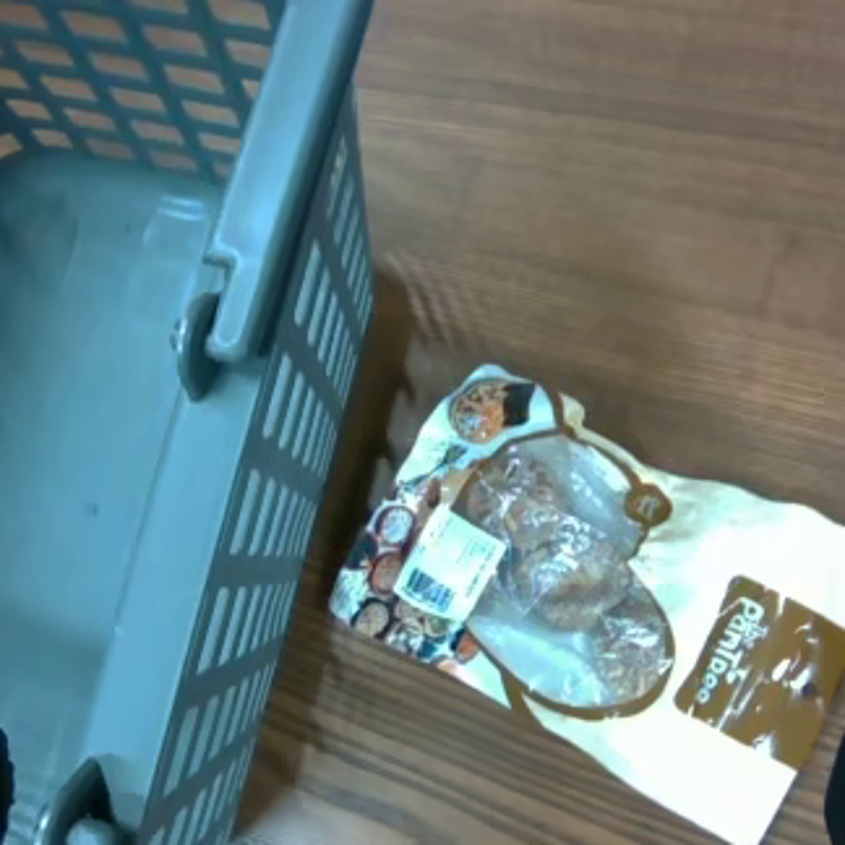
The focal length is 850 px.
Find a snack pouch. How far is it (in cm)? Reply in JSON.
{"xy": [642, 601], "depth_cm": 39.4}
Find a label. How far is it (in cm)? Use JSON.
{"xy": [455, 556], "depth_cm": 40.7}
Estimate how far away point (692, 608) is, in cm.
39.0
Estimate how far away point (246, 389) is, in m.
0.17
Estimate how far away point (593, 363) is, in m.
0.44
